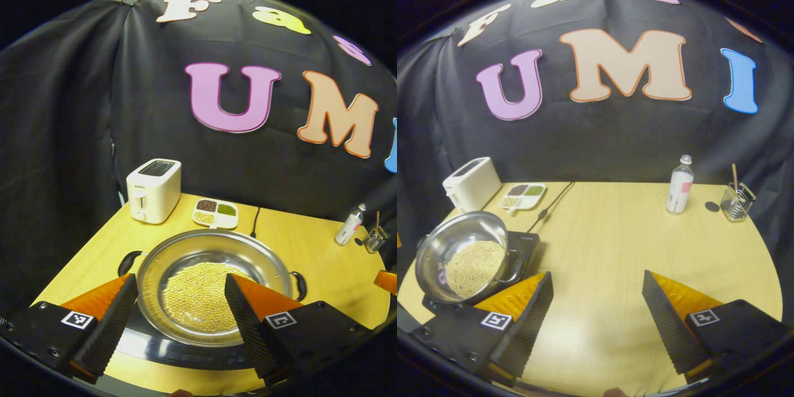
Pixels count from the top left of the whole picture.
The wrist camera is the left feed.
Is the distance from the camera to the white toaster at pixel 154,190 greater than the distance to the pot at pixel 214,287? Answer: Yes
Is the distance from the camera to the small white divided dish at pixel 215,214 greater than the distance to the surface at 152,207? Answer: Yes
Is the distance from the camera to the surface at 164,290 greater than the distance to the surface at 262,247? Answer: No
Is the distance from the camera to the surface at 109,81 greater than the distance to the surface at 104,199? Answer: No
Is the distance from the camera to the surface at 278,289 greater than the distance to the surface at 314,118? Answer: No
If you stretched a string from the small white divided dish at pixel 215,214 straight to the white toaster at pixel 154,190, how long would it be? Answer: 23.1 centimetres or so.
